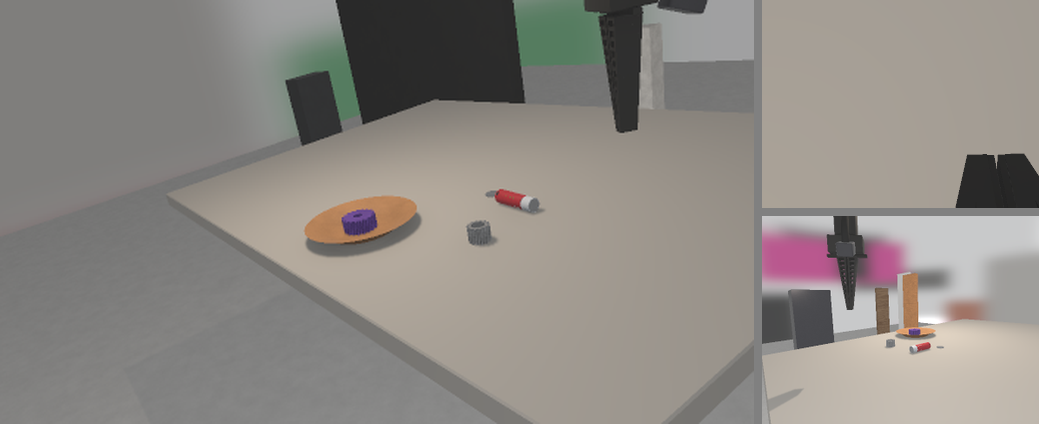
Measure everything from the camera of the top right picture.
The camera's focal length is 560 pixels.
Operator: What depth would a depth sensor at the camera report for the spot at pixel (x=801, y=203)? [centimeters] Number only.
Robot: 28.2
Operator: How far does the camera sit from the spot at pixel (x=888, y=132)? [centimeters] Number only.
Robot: 26.6
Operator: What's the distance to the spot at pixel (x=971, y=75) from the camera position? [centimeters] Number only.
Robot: 25.3
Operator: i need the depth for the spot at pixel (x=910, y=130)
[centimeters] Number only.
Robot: 26.5
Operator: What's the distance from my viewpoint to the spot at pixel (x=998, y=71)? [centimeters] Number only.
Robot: 25.2
